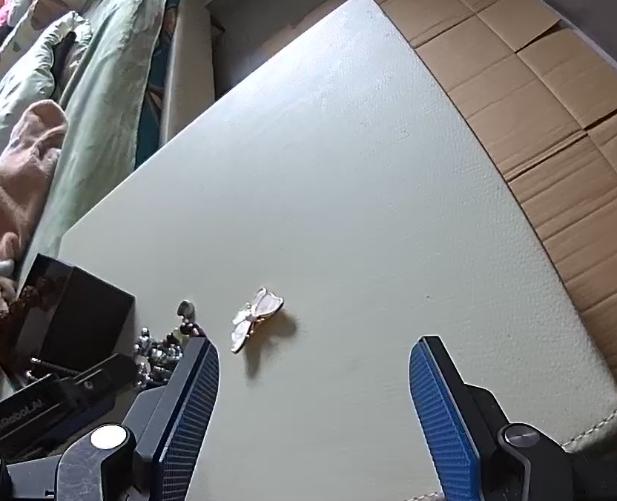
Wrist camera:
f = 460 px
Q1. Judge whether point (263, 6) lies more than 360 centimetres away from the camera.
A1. nope

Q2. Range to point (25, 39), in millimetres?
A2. Somewhere near 1565 millimetres.

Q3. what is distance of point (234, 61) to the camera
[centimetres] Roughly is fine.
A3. I'd say 147 centimetres.

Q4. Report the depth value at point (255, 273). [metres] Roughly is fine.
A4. I'd estimate 0.28 metres.

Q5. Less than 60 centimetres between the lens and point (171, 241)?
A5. yep

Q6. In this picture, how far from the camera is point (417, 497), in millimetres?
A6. Around 158 millimetres.

